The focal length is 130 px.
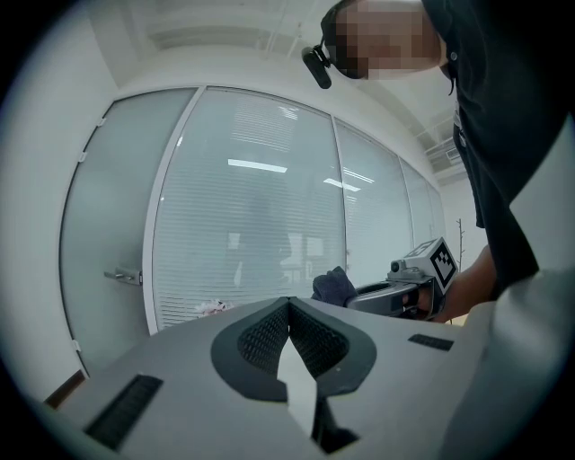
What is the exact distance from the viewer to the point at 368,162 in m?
1.03

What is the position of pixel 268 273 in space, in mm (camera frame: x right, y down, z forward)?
(-93, 207, 648)

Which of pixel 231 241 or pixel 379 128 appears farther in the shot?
pixel 379 128

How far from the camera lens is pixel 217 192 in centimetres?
60.9

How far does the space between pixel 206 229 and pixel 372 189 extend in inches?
47.27

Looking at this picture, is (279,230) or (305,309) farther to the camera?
(279,230)

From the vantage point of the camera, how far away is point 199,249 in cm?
55.5

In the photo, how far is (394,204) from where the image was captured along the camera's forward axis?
3.512 ft

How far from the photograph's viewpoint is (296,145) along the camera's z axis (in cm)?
79.4

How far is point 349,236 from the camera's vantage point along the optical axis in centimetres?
82.0

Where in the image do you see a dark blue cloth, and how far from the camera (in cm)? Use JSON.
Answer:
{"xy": [334, 287], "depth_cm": 16.5}

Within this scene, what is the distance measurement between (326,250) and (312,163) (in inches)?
21.73

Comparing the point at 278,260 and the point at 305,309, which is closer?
the point at 305,309

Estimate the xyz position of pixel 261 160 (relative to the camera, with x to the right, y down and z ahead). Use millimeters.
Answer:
(-142, -403, 703)

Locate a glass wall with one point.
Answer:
(251,225)

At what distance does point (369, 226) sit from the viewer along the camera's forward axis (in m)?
0.90

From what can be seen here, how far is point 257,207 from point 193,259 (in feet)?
1.29

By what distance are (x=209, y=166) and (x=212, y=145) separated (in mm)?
145

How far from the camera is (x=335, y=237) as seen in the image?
0.80 metres
